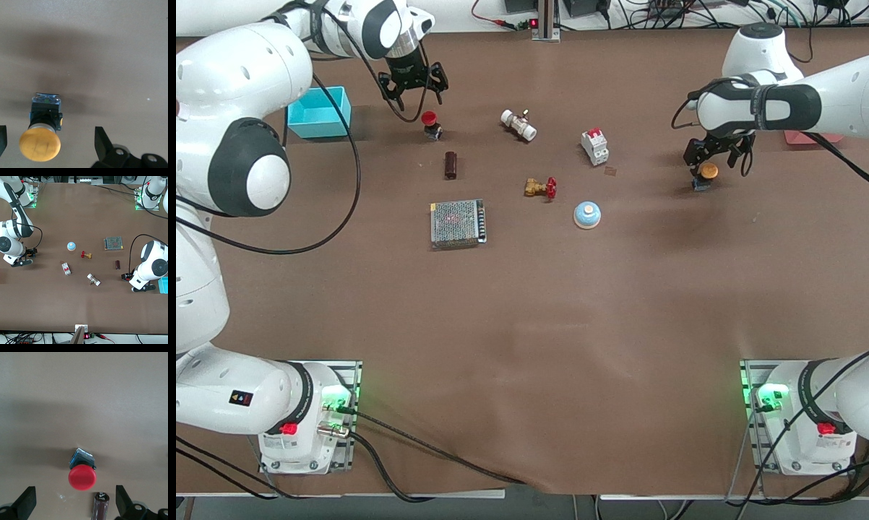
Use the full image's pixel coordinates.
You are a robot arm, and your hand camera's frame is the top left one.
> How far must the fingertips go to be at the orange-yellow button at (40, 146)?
3.4 cm
